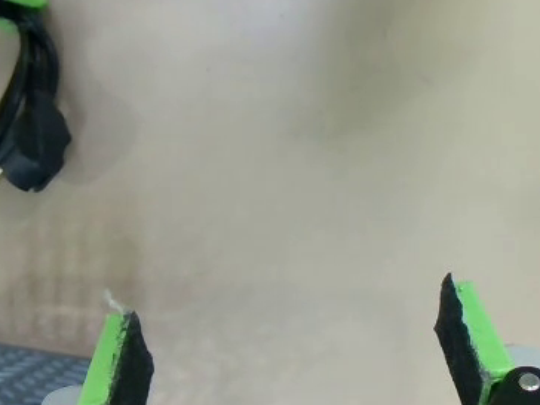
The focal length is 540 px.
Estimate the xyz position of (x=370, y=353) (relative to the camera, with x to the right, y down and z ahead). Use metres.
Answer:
(0.054, 0.083, 0.284)

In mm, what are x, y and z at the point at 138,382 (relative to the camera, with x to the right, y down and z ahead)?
(-33, 45, 127)

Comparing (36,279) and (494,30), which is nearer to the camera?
(494,30)

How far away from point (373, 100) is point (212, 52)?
0.091m

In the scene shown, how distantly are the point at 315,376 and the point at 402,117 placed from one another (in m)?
0.149

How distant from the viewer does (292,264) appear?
28.6 centimetres

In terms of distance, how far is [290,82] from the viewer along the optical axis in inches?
11.19

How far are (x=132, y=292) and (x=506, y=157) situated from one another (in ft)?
0.724

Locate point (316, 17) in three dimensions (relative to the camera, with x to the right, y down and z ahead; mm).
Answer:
(25, -102, 282)

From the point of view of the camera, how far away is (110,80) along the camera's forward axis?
0.291 m

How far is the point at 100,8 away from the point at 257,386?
0.234 m

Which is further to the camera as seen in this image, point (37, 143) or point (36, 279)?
point (36, 279)

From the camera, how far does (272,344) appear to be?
0.288 meters

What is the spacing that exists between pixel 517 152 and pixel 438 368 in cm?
12.9

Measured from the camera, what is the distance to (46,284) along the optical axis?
0.974 feet

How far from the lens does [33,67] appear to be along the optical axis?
28.0 centimetres

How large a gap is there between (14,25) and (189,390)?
0.784 ft

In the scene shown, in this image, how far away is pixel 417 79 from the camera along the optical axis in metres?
0.279

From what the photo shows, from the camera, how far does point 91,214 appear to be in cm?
29.4

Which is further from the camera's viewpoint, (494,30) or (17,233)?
(17,233)

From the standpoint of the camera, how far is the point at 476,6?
27.6 cm
